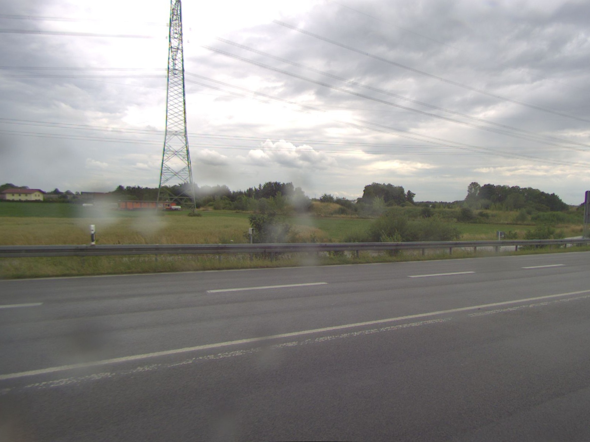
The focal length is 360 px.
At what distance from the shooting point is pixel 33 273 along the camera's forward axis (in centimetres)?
990

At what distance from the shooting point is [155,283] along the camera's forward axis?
8655 millimetres

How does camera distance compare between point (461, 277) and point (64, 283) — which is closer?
point (64, 283)

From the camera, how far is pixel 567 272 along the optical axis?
11081 millimetres

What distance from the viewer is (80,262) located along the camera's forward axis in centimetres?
1106

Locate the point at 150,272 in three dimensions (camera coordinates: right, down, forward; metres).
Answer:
(-4.26, 1.46, 11.05)

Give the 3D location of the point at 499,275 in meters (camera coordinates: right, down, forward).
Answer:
(6.16, 1.58, 10.55)

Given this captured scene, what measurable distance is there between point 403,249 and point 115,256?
38.8ft

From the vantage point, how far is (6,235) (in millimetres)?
29859

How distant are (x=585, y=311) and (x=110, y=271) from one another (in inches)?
449

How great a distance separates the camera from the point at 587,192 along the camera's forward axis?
3096 cm

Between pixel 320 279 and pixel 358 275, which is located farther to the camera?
pixel 358 275

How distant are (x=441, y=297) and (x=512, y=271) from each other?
5924 millimetres

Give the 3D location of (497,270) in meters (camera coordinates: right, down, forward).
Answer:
(6.69, 1.57, 11.58)

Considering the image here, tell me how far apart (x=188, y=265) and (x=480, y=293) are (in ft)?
27.9

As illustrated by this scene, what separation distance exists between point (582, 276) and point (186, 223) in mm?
35326

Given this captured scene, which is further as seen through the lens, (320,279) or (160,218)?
(160,218)

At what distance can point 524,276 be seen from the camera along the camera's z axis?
1030cm

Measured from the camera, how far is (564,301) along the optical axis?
691 centimetres

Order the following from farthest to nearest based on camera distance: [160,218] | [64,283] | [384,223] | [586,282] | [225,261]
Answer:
1. [160,218]
2. [384,223]
3. [225,261]
4. [586,282]
5. [64,283]

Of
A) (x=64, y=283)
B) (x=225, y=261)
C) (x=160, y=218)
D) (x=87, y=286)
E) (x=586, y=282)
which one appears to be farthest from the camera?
(x=160, y=218)

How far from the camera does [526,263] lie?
541 inches

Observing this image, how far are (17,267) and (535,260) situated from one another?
18.3 meters
